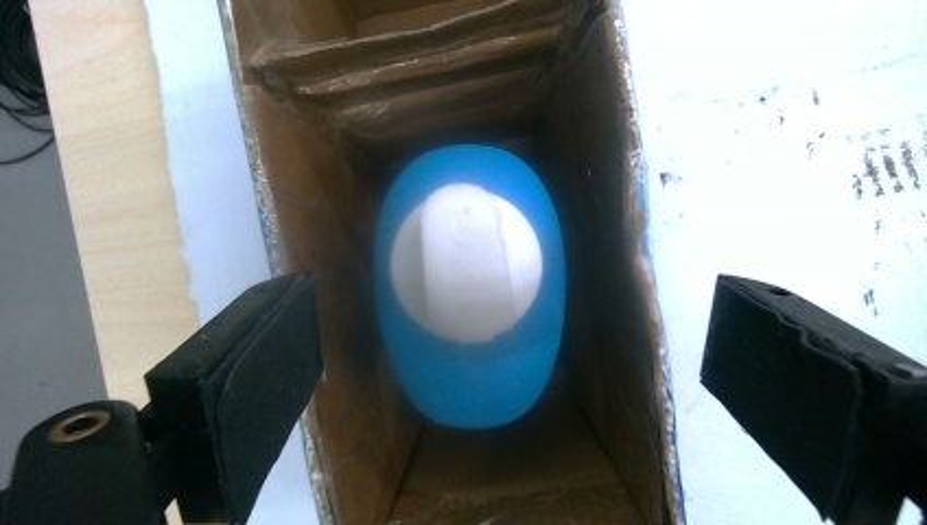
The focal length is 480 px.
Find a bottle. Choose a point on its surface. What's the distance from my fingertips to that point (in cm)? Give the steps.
Where the fingertips would meet: at (504, 294), depth ≈ 11.4 cm
Bottle: at (471, 296), depth ≈ 9.5 cm
Forward = object depth − fingertip depth = 9.5 − 11.4 = -1.9 cm
Right of the fingertips ≈ -0.8 cm
Down from the fingertips ≈ -0.1 cm
Straight-line distance = √(forward² + right² + down²) = √((-1.9)² + (-0.8)² + (-0.1)²) = 2.1 cm
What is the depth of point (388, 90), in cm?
18.1
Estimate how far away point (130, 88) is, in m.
0.32
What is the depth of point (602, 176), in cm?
14.5
